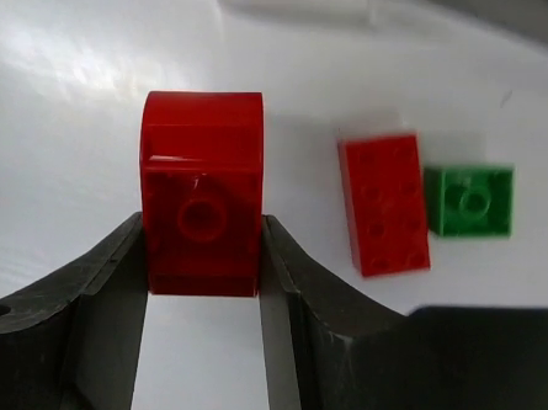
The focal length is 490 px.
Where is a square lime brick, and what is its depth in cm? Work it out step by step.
Pixel: (467, 197)
Edges: (426, 201), (511, 201)
Apparent size = 511 − 426 = 85 px
Actual size ≈ 3.7 cm
Depth = focal length × actual size / apparent size = 490 × 3.7 / 85 = 21.3 cm
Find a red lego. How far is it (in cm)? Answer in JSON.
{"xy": [202, 139], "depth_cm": 12.7}
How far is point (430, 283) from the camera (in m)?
0.24
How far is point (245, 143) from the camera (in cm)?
12.7
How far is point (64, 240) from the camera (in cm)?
24.2
